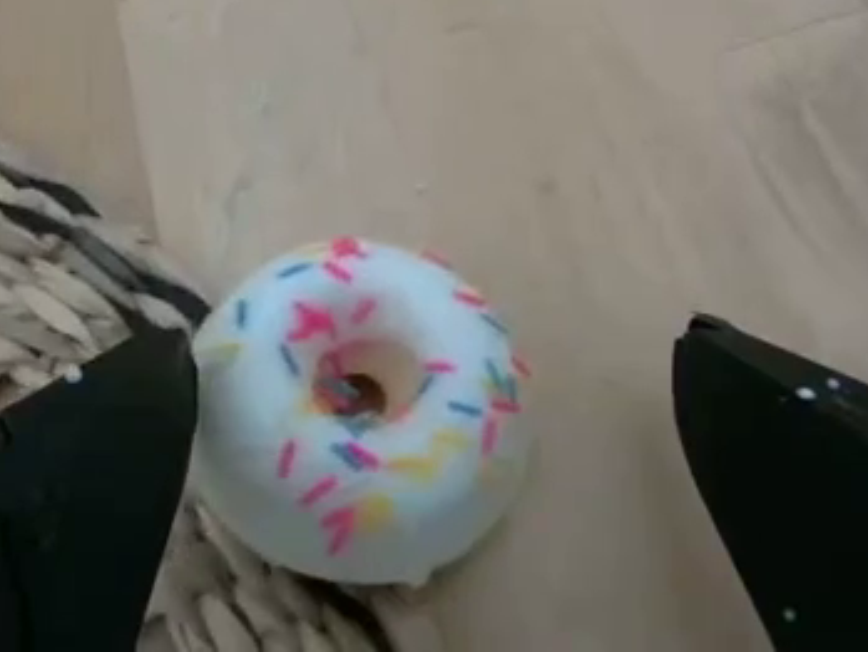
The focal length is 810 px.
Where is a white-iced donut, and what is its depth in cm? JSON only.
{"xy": [361, 451], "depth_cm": 10.1}
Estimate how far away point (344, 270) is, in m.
0.114
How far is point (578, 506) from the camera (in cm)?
11.4
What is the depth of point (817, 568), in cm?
7.8
